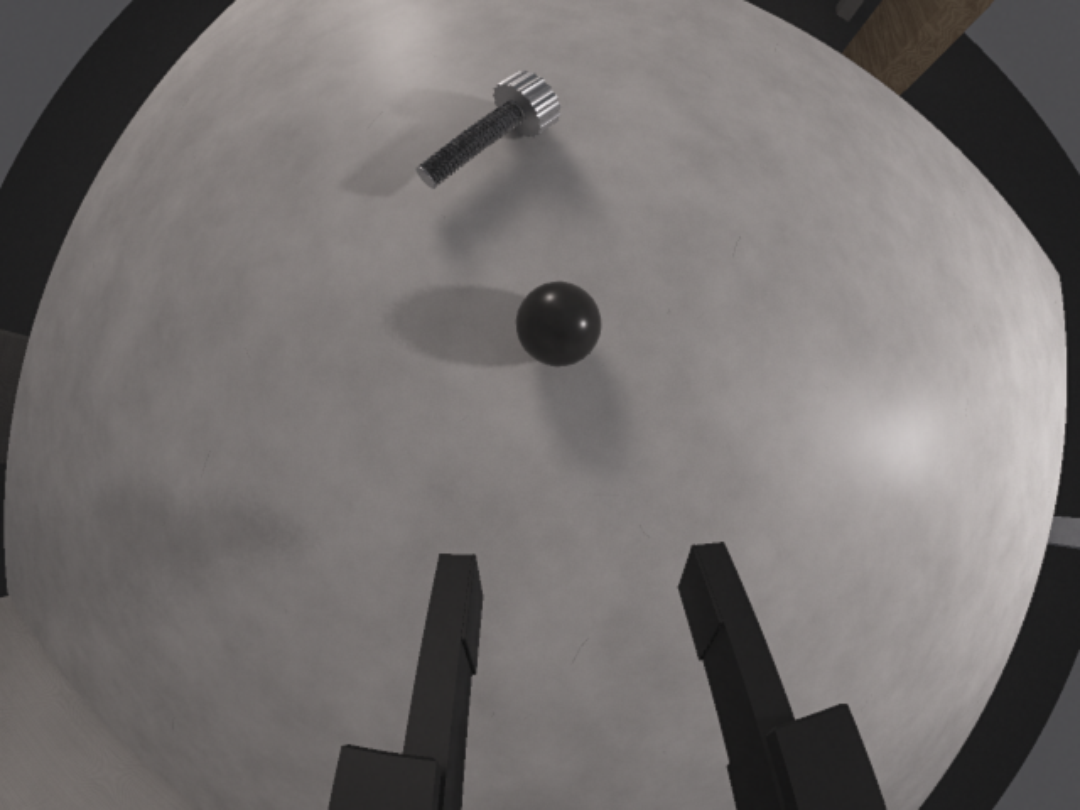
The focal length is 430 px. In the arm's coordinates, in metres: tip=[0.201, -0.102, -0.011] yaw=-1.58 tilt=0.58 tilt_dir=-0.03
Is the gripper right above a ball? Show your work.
Ball: pixel (559, 324)
Spot straight below the gripper: (563, 521)
Offset right in the picture ≈ -0.003 m
Offset up in the picture ≈ 0.086 m
Picture right, in the arm's axes = (cos(yaw), sin(yaw)) = (cos(-1.58), sin(-1.58)) = (-0.009, -1.000)
Picture up, in the arm's axes = (-sin(yaw), cos(yaw)) = (1.000, -0.009)
Move = offset right × picture right + offset up × picture up = -0.003 × (-0.009, -1.000) + 0.086 × (1.000, -0.009) = (0.086, 0.002) m
New position = tip + move = (0.201, -0.102) + (0.086, 0.002) = (0.287, -0.100) m
Length of the move = √(0.086² + 0.002²) = 0.086 m
Lined up (within 0.02 m)? 0.086 ≥ 0.02, so no
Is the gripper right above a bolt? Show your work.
Bolt: pixel (517, 108)
Spot straight below the gripper: (563, 521)
Offset right in the picture ≈ -0.020 m
Offset up in the picture ≈ 0.215 m
Picture right, in the arm's axes = (cos(yaw), sin(yaw)) = (cos(-1.58), sin(-1.58)) = (-0.009, -1.000)
Picture up, in the arm's axes = (-sin(yaw), cos(yaw)) = (1.000, -0.009)
Move = offset right × picture right + offset up × picture up = -0.020 × (-0.009, -1.000) + 0.215 × (1.000, -0.009) = (0.215, 0.018) m
New position = tip + move = (0.201, -0.102) + (0.215, 0.018) = (0.416, -0.084) m
Length of the move = √(0.215² + 0.018²) = 0.216 m
Lined up (within 0.02 m)? 0.216 ≥ 0.02, so no
